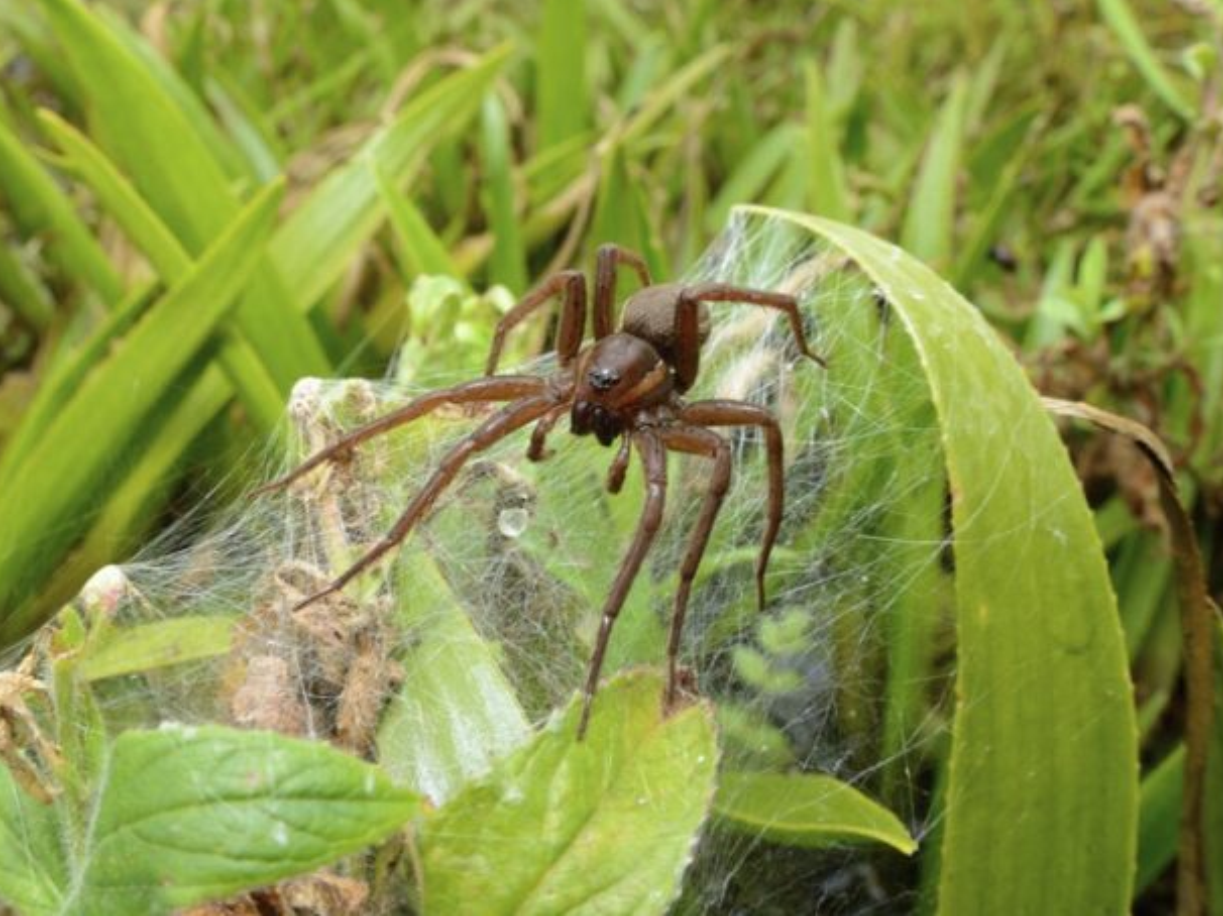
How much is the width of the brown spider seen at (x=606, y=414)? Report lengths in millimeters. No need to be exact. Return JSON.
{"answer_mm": 50}
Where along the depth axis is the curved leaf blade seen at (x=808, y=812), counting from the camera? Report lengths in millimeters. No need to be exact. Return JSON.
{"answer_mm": 209}
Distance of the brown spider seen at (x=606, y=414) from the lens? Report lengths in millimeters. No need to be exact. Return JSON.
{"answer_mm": 237}
